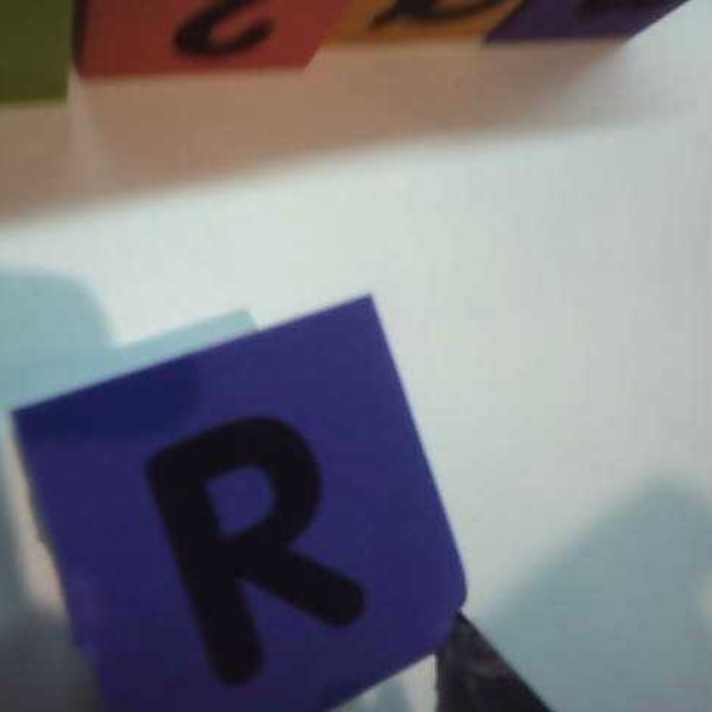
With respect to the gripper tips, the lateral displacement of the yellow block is 3.5 centimetres right.
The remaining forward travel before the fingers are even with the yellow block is 10.6 centimetres.
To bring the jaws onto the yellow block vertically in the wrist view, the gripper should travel 7.1 centimetres up.
